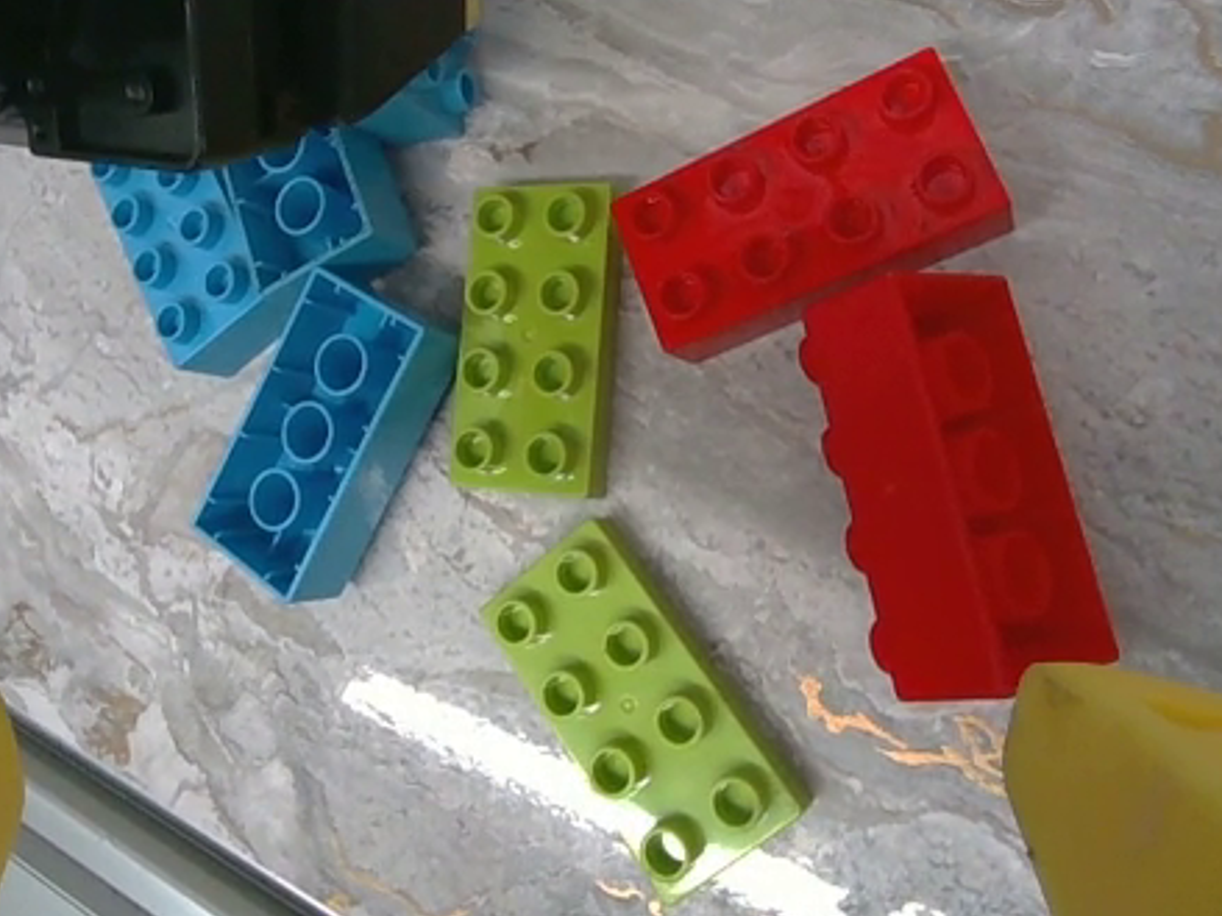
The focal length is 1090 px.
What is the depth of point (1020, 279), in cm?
19.1
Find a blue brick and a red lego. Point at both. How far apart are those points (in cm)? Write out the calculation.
Blue brick: at (357, 382), depth ≈ 22.4 cm
Red lego: at (869, 182), depth ≈ 18.7 cm
Difference across the image ≈ 10.0 cm
Depth difference = 22.4 - 18.7 = 3.7 cm
Total distance = sqrt(difference across the image^2 + depth difference^2) = sqrt(10.0^2 + 3.7^2) = 10.7 cm
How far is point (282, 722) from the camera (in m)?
0.245
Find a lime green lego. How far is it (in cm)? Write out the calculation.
Position in the image: (658, 739)
Edge pixels: (541, 563), (741, 854)
Span in pixels = sqrt((741 - 541)^2 + (854 - 563)^2) = 353 px
Actual span ≈ 6.2 cm
Distance = focal length * actual span / span in pixels = 1090 * 6.2 / 353 = 19.1 cm
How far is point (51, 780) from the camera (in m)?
0.277
